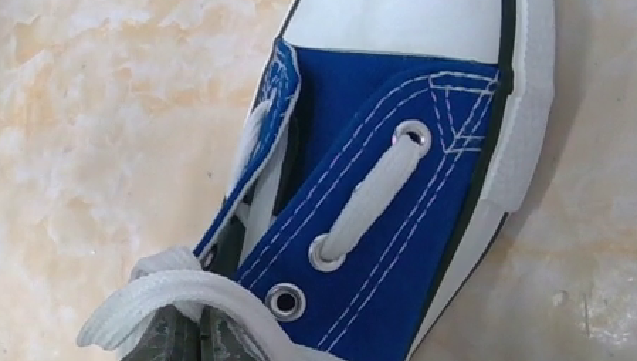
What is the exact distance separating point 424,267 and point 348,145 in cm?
3.5

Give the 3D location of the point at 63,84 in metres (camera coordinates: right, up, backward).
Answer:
(-0.141, 0.053, -0.325)

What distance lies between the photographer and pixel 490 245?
0.594 ft

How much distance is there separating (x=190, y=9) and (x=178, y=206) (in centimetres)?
8.9

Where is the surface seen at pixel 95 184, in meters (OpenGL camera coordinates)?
(-0.111, -0.001, -0.295)

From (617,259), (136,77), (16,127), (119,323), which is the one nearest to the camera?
(119,323)

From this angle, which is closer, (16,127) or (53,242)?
(53,242)

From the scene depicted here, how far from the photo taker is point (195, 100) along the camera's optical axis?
264 millimetres

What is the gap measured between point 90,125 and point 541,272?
0.225 m

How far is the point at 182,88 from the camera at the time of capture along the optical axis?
0.270 meters

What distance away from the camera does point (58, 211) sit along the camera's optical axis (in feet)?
1.017

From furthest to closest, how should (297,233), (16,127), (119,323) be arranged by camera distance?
1. (16,127)
2. (297,233)
3. (119,323)

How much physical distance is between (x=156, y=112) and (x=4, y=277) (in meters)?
0.149

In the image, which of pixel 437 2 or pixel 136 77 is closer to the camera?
pixel 437 2

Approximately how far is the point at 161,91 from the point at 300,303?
16.3cm

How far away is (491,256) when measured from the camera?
18.6cm

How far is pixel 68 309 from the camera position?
0.958 ft

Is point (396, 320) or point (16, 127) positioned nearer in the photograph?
point (396, 320)

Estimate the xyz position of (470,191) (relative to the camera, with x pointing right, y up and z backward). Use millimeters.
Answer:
(36, -3, -158)

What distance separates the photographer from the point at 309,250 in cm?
14.8

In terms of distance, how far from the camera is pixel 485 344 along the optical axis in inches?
7.18

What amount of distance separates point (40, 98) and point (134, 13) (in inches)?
3.38

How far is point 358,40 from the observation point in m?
0.172
